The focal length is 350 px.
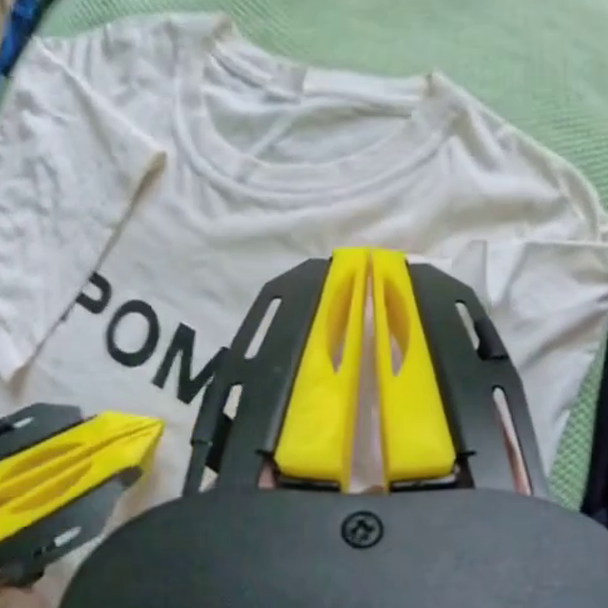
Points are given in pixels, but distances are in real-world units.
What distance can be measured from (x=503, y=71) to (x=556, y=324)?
7.87 inches

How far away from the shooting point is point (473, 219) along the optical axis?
0.192 metres

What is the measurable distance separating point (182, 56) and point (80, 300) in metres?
0.197

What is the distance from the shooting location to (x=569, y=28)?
204 millimetres

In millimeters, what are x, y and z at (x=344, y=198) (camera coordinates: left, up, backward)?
(-24, 64, -205)

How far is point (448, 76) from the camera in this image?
0.208m

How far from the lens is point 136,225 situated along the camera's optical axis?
22.4 centimetres

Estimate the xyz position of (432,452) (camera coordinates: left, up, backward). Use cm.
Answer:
(-2.3, -2.9, -6.1)

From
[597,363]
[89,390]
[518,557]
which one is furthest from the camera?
[89,390]

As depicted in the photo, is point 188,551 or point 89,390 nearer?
point 188,551

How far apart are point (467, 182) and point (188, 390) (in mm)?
216

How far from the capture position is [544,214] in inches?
7.24

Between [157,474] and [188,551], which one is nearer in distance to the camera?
[188,551]

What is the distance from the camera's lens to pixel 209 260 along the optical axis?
0.709 feet

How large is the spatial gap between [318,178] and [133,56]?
20.1 cm

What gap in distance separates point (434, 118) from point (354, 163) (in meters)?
0.065

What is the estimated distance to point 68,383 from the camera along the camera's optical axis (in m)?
0.220

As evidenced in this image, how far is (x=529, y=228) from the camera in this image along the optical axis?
186 mm

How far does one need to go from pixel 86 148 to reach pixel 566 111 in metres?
0.378

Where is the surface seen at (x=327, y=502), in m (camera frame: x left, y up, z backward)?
(-0.003, -0.032, -0.052)

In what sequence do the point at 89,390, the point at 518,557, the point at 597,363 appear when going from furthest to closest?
the point at 89,390 > the point at 597,363 > the point at 518,557

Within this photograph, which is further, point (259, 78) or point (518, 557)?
point (259, 78)

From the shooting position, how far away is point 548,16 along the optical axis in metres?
0.207
